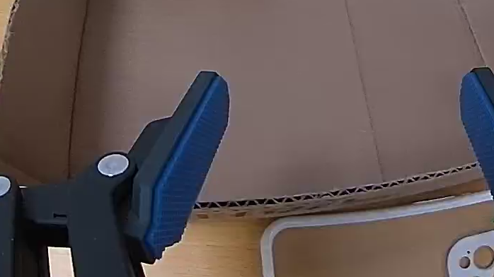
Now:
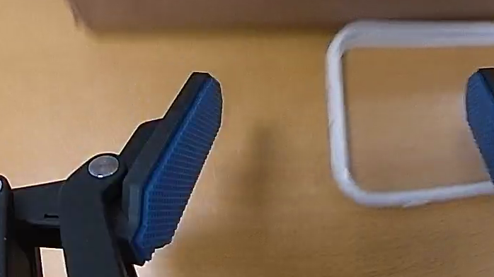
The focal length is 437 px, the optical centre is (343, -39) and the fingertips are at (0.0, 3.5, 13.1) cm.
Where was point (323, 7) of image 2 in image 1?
[256, 210]
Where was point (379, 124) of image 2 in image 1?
out of view
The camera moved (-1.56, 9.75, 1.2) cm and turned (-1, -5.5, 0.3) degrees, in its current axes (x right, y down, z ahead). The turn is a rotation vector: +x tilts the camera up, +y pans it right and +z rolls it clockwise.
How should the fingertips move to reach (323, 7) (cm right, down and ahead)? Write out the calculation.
Match in image 1: (256, 210)
Lens distortion: too large to triangulate
Estimated depth: about 16.2 cm
Right of the camera = (x - centre x) * depth / focal length = (323 - 343) * 16.2 / 437 = -0.7 cm
Down from the camera = (y - centre y) * depth / focal length = (7 - (-39)) * 16.2 / 437 = 1.7 cm
Offset = (right, down, depth) - fingertips = (-0.7, 1.7, 16.2) - (0.0, 3.5, 13.1) = (-0.7, -1.8, 3.1) cm
If I closed now, would that point be between the fingertips? no
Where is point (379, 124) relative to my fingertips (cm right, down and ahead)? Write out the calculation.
Match in image 1: out of view, so can't triangulate
Estimated depth: about 16.2 cm
Right of the camera: about 1.4 cm
Down from the camera: about 6.4 cm
Offset = (right, down, depth) - fingertips = (1.4, 6.4, 16.2) - (0.0, 3.5, 13.1) = (1.4, 2.9, 3.1) cm
If I closed now, would that point be between the fingertips? no
